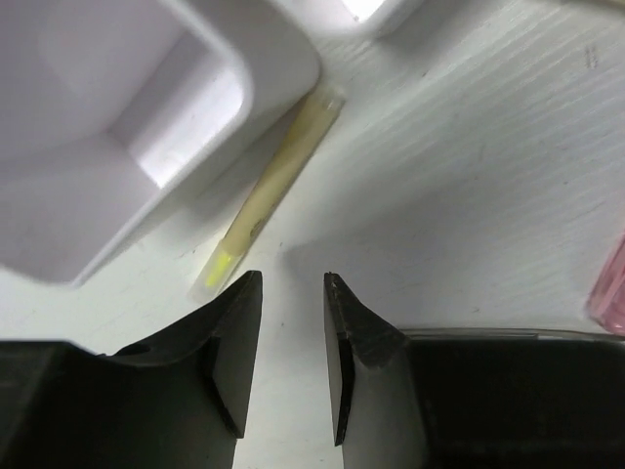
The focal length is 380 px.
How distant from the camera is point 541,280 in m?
0.150

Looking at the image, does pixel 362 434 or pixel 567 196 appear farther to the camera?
pixel 567 196

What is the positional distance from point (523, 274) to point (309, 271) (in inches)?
3.48

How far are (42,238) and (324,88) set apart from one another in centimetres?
10.7

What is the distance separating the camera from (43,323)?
24.8cm

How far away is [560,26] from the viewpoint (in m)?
0.114

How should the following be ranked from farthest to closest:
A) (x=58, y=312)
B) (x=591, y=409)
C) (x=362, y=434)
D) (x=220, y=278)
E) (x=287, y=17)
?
1. (x=58, y=312)
2. (x=220, y=278)
3. (x=287, y=17)
4. (x=362, y=434)
5. (x=591, y=409)

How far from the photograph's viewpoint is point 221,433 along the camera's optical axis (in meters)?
0.084

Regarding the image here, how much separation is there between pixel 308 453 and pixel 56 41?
0.249m

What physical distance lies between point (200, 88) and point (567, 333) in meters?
0.177

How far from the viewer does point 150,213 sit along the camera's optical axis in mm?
99

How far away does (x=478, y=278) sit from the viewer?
0.156 m

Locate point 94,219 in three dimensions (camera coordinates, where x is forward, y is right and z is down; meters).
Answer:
(0.139, -0.077, -0.007)

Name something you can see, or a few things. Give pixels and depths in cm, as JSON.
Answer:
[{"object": "white tray", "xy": [195, 88], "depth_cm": 14.8}, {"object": "thin yellow stick", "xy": [273, 187], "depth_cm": 15.9}]

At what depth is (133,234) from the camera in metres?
0.107

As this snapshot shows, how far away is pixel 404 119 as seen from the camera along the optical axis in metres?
0.137

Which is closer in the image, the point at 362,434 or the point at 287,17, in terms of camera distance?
the point at 362,434

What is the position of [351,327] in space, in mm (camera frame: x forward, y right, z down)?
(90, 11, 21)
